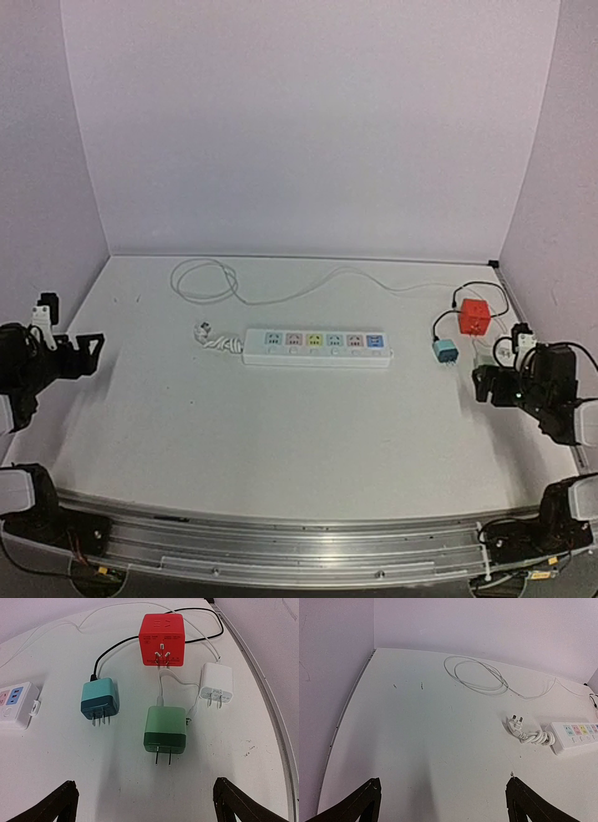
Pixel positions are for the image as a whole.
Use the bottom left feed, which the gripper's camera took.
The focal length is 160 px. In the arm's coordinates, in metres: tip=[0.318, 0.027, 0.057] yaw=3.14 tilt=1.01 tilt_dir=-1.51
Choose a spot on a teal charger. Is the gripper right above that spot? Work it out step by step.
Teal charger: pixel (99, 698)
Going straight down, the gripper lands at: (152, 794)
Gap right in the image ≈ -0.057 m
Gap up in the image ≈ 0.104 m
Image right, in the arm's axes = (cos(yaw), sin(yaw)) = (cos(3.14), sin(3.14)) = (-1.000, 0.002)
Image up, in the arm's axes = (-sin(yaw), cos(yaw)) = (-0.002, -1.000)
Move = gap right × image right + gap up × image up = -0.057 × (-1.000, 0.002) + 0.104 × (-0.002, -1.000) = (0.057, -0.104) m
Goal = tip + move = (0.318, 0.027) + (0.057, -0.104) = (0.375, -0.077) m
Distance to move = √(0.057² + (-0.104)²) = 0.119 m
Lined up (within 0.02 m)? 0.119 ≥ 0.02, so no
